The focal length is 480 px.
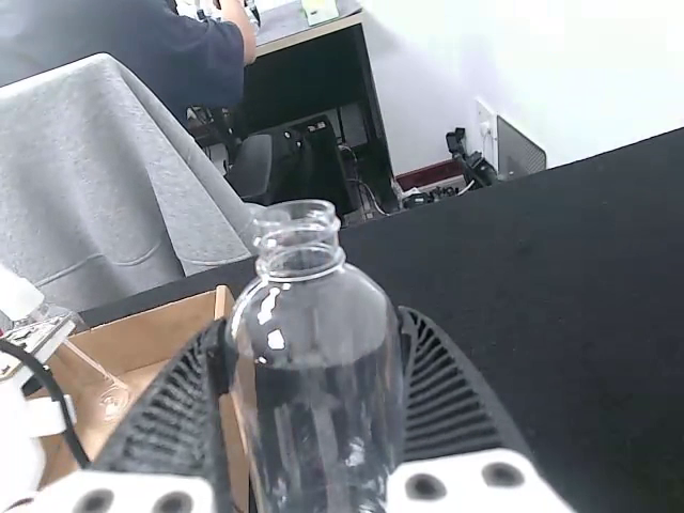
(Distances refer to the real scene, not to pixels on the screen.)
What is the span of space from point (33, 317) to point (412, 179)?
1.42m

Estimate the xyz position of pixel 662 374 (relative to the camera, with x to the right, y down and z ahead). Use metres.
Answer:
(0.179, 0.067, 0.265)

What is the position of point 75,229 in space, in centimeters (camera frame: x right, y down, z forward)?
(-32.0, -2.7, 60.2)

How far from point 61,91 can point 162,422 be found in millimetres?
548

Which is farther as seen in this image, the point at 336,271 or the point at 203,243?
the point at 203,243

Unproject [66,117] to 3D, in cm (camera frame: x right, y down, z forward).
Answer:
(-29.8, -14.9, 54.2)

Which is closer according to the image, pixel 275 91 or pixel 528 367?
pixel 528 367

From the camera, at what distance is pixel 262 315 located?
123 mm

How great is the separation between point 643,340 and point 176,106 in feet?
2.13

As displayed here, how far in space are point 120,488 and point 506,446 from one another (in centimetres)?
6.6

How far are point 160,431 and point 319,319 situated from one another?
42 millimetres

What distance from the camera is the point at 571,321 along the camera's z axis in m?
0.31

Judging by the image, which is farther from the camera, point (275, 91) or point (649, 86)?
point (275, 91)

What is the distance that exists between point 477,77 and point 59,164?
3.399 feet

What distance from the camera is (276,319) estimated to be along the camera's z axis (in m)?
0.12

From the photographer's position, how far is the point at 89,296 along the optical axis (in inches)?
25.40

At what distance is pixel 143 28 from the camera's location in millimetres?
641

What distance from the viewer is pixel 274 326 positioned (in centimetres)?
12.1

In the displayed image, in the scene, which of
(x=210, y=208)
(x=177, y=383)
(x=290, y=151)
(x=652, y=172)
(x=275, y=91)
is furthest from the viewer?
(x=275, y=91)

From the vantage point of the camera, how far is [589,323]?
30.4 cm

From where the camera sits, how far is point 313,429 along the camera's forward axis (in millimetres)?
122

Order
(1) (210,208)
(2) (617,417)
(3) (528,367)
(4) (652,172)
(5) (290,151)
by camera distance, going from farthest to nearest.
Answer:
(5) (290,151) > (1) (210,208) > (4) (652,172) > (3) (528,367) > (2) (617,417)

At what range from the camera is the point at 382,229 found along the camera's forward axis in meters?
0.45
